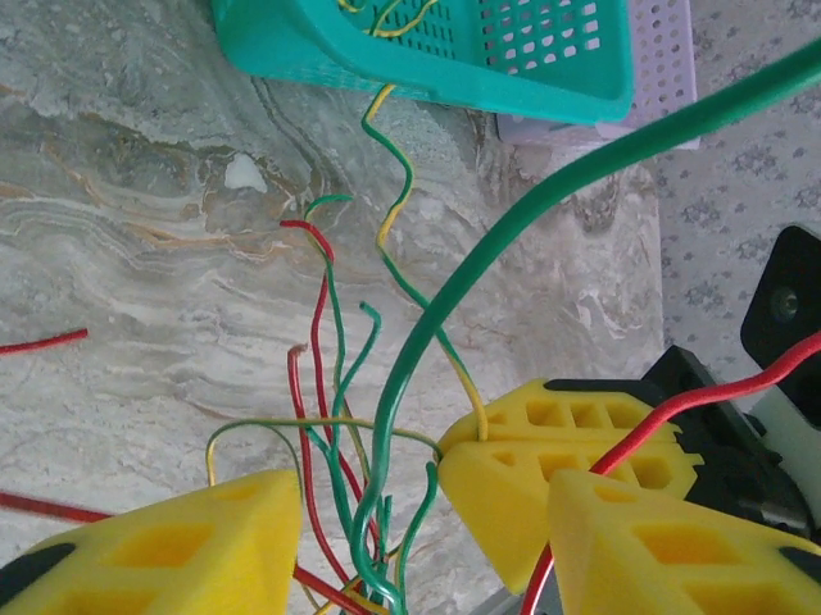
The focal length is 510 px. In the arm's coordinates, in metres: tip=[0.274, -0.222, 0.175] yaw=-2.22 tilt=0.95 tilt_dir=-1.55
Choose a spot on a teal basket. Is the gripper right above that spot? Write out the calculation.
Teal basket: at (531, 58)
Where the gripper would land: (134, 418)
Offset right in the picture ≈ 0.217 m
Offset up in the picture ≈ 0.222 m
Picture right, in the arm's axes = (cos(yaw), sin(yaw)) = (cos(-2.22), sin(-2.22)) = (-0.605, -0.797)
Picture up, in the arm's axes = (-sin(yaw), cos(yaw)) = (0.797, -0.605)
Move = offset right · picture right + offset up · picture up = 0.217 · (-0.605, -0.797) + 0.222 · (0.797, -0.605) = (0.046, -0.307) m
New position = tip + move = (0.274, -0.222) + (0.046, -0.307) = (0.320, -0.529) m
Length of the move = √(0.046² + (-0.307)²) = 0.310 m
Lined up (within 0.02 m)? 0.310 ≥ 0.02, so no
